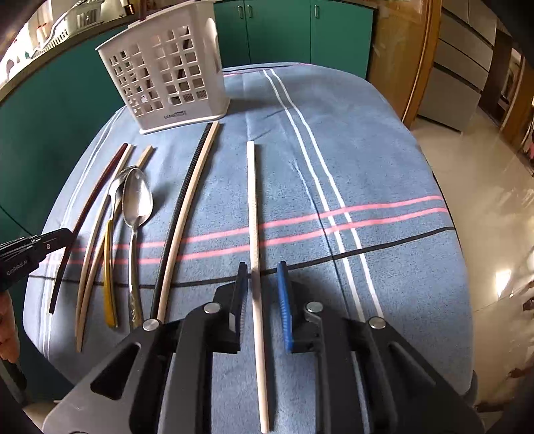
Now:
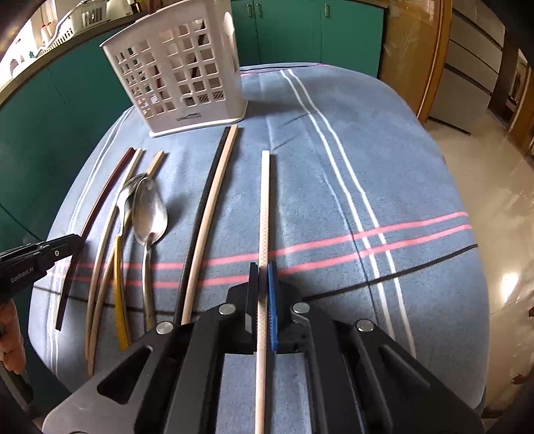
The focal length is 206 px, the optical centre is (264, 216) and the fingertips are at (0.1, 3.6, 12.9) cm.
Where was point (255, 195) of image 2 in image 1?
[231, 181]
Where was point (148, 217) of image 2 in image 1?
[136, 203]
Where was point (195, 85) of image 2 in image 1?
[181, 85]
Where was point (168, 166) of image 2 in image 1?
[156, 159]
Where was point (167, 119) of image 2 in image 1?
[155, 117]
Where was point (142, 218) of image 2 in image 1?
[130, 204]
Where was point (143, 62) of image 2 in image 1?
[134, 65]
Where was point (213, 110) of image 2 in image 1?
[197, 108]
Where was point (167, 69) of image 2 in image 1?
[155, 71]
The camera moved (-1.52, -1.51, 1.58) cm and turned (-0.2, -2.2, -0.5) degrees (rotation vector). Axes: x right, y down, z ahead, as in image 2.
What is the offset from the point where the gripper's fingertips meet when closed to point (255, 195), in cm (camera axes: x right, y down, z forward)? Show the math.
Same point in image 1: (231, 181)
Lens distortion: small
With the camera's turn undone = (231, 181) rotated by (0.2, 2.2, 0.5) degrees = (239, 180)
Shift in x = 239 − 255 = -16 px
Pixels from centre = 239 − 264 = -25 px
Depth = (focal length × move right − pixels from centre × move ahead) / shift = (206 × (-1.52) − (-25) × 1.58) / (-16) = (-313.12 − (-39.5)) / (-16) = -273.62 / (-16) = 17.1 cm
Right of the camera = (x − centre x) × depth / focal length = (255 − 264) × 17.1 / 206 = -0.7 cm
Down from the camera = (y − centre y) × depth / focal length = (195 − 216) × 17.1 / 206 = -1.7 cm
Offset = (right, down, depth) − fingertips = (-0.7, -1.7, 17.1) − (0.1, 3.6, 12.9) = (-0.8, -5.3, 4.2) cm
Is that point where the fingertips would close? no
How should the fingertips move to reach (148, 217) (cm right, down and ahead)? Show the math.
Same point in image 1: (136, 203)
Lens distortion: too large to triangulate
Depth ≈ 14.9 cm
Right of the camera ≈ -9.4 cm
Down from the camera ≈ 0.1 cm
Offset = (right, down, depth) − fingertips = (-9.4, 0.1, 14.9) − (0.1, 3.6, 12.9) = (-9.5, -3.5, 2.0) cm
Is that point where the fingertips would close? no
